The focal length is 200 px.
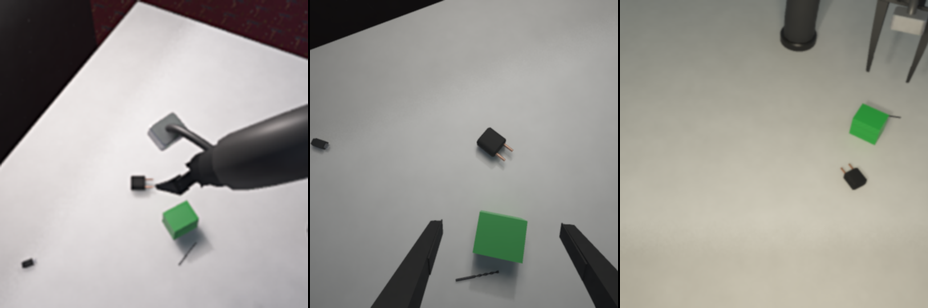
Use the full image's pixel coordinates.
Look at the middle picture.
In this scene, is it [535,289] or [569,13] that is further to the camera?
[569,13]

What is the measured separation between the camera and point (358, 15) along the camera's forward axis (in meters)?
0.556

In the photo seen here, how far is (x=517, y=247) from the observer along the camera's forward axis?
0.230m

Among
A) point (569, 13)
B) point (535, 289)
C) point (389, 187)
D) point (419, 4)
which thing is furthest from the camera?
point (419, 4)

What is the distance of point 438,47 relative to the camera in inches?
14.57

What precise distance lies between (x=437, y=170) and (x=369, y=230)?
132 mm

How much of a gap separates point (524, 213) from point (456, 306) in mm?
155

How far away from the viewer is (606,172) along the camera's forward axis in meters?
0.283

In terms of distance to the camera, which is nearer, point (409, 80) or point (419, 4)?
point (409, 80)

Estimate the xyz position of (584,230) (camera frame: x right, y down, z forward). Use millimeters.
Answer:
(170, 109, 269)

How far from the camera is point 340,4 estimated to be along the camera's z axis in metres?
0.520

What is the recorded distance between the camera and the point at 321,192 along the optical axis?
329 mm

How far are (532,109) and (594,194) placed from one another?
0.160 meters

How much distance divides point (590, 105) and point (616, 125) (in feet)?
0.162

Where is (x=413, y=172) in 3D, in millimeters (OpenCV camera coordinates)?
(-79, 30, 319)

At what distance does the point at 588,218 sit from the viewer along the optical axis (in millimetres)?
272

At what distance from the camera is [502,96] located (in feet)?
1.089
